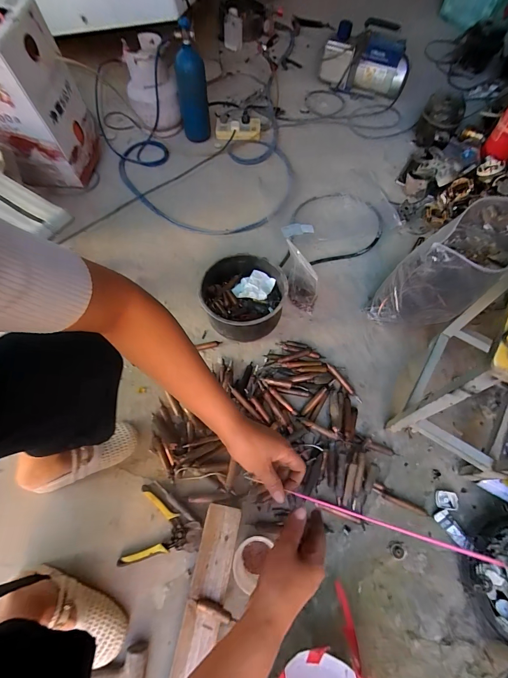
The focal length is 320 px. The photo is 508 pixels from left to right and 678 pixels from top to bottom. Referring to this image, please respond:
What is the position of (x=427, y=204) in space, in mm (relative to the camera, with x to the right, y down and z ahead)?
(621, -482, 1127)

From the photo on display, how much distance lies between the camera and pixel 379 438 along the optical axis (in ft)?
2.58

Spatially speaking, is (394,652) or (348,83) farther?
(348,83)

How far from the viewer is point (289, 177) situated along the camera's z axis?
1.19 meters

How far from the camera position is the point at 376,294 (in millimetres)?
915

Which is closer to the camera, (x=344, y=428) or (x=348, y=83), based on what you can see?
(x=344, y=428)

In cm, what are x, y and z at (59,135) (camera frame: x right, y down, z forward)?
(-58.7, -61.5, 95.4)

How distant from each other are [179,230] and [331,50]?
1028 mm

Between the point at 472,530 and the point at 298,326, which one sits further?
the point at 298,326

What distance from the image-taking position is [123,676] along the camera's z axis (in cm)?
57.6

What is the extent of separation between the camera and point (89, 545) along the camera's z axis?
0.67 metres

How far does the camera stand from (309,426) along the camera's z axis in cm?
77.0

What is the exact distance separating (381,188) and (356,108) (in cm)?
50.7

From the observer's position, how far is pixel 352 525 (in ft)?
2.33

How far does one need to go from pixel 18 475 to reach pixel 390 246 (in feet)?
3.91

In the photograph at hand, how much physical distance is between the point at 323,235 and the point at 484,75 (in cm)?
131.8

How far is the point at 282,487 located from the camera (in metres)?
0.43

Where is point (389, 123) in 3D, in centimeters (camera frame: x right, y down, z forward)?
(59.8, -94.8, 139.0)

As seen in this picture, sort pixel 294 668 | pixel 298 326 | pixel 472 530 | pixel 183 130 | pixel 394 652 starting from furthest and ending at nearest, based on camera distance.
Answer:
pixel 183 130, pixel 298 326, pixel 472 530, pixel 394 652, pixel 294 668

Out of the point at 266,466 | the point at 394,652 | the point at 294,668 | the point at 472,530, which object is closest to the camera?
the point at 266,466

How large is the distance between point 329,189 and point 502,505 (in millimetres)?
1066

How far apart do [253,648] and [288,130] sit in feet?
5.42

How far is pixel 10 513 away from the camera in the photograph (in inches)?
28.14
